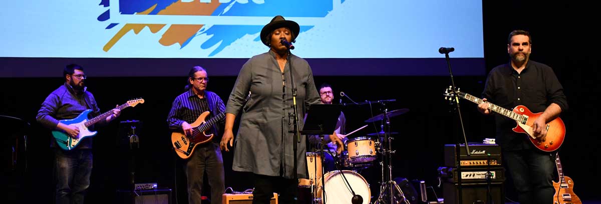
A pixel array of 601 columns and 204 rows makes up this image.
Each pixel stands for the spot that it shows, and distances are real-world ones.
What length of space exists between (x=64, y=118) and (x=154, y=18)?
5.10 feet

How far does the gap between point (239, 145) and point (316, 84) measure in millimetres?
4028

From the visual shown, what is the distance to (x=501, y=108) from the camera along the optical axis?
468cm

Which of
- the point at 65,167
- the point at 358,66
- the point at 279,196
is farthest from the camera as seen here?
the point at 358,66

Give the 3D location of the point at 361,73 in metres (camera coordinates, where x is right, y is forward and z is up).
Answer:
(0.78, 6.87, 0.37)

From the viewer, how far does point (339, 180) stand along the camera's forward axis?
6480mm

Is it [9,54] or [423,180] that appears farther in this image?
[423,180]

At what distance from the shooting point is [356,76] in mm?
7371

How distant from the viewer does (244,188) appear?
7.45 metres

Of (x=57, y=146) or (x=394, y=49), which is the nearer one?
(x=57, y=146)

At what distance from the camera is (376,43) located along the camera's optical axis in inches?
273

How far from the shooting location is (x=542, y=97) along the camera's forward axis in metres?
4.74

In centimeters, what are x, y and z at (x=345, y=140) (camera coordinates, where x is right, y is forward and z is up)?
(56, 670, -48)

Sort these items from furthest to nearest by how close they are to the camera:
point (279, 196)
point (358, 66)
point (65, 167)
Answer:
point (358, 66), point (65, 167), point (279, 196)

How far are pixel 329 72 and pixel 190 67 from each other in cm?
172

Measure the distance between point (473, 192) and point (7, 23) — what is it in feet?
17.8

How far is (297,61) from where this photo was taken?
4.01 m

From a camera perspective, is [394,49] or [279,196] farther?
[394,49]

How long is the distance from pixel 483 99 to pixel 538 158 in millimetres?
668

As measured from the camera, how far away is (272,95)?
383 centimetres

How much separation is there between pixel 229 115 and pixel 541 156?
8.76 feet

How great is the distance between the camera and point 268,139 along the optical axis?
12.3 feet

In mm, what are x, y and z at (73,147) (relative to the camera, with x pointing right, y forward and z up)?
(-2473, 5859, -500)
